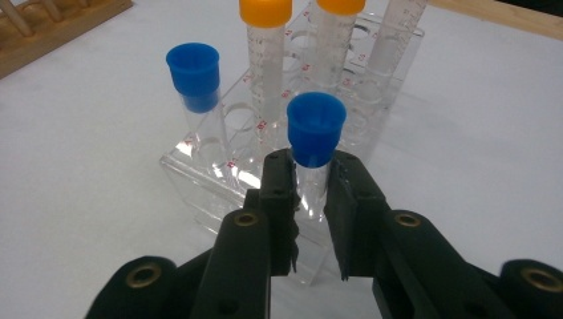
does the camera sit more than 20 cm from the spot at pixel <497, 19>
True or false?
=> True
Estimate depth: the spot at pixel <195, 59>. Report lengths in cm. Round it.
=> Around 9 cm
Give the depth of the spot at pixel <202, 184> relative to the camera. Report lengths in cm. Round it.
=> Around 12 cm
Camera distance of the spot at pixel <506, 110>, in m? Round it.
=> Around 0.24 m
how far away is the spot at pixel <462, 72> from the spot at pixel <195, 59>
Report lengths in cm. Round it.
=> Around 27 cm
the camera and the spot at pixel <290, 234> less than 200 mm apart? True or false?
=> True
